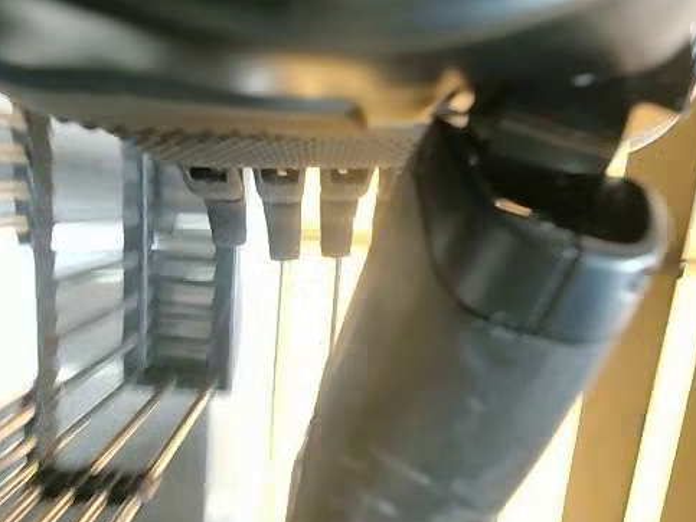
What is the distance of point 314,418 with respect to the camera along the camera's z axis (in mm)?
71

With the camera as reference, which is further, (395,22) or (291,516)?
(291,516)

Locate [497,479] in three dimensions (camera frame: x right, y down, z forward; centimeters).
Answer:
(2.1, 3.1, 6.0)

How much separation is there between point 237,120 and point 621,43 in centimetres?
4.7

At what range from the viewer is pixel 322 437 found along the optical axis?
0.222ft

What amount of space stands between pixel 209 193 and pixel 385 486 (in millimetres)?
99

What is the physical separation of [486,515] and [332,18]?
68 mm

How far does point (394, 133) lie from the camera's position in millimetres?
64

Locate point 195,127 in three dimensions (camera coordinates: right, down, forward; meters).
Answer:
(-0.023, -0.020, 0.066)

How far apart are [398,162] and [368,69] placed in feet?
0.108

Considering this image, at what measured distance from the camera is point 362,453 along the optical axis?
2.42 inches

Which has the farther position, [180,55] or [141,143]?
[141,143]

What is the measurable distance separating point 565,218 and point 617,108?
0.045ft

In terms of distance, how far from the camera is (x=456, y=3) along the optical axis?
4.5cm

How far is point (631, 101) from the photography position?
5.4 cm

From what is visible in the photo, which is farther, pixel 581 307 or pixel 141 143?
pixel 141 143

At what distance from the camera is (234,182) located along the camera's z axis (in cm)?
12.8

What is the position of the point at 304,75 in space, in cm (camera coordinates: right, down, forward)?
(-0.5, -2.1, 5.2)

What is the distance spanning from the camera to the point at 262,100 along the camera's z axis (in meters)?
0.056

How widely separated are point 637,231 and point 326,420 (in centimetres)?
4.9

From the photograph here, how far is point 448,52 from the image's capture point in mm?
48
